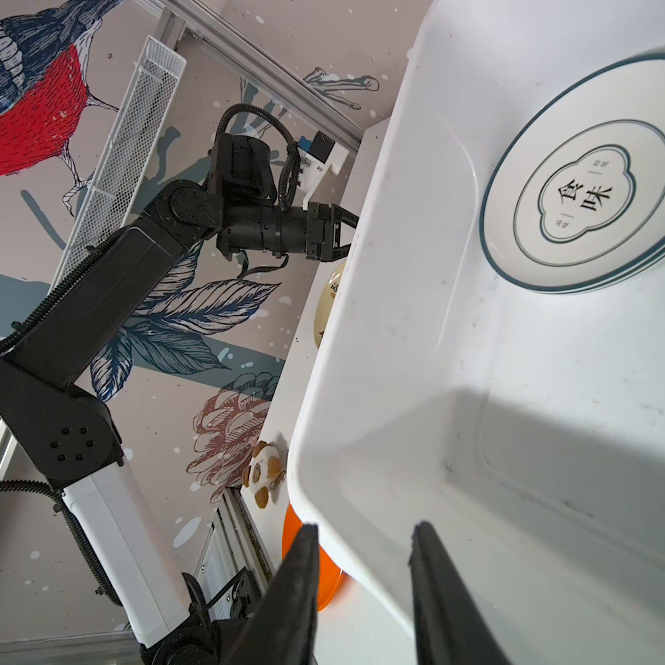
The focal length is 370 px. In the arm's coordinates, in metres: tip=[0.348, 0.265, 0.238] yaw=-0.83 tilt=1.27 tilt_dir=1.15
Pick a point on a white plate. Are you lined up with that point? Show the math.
White plate: at (608, 176)
Going straight down, the gripper lands at: (664, 570)
Gap right in the picture ≈ 0.064 m (as if seen from straight overhead; perspective puts the point's pixel left of the landing spot)
Gap up in the picture ≈ 0.239 m
Picture right, in the arm's axes = (cos(yaw), sin(yaw)) = (cos(-0.83), sin(-0.83)) = (0.675, -0.738)
Picture up, in the arm's axes = (-sin(yaw), cos(yaw)) = (0.738, 0.675)
Move = gap right * picture right + gap up * picture up = 0.064 * (0.675, -0.738) + 0.239 * (0.738, 0.675) = (0.220, 0.114) m
New position = tip + move = (0.348, 0.265) + (0.220, 0.114) = (0.568, 0.379) m
Length of the move = sqrt(0.220^2 + 0.114^2) = 0.248 m
Lined up (within 0.02 m)? 0.248 >= 0.02, so no
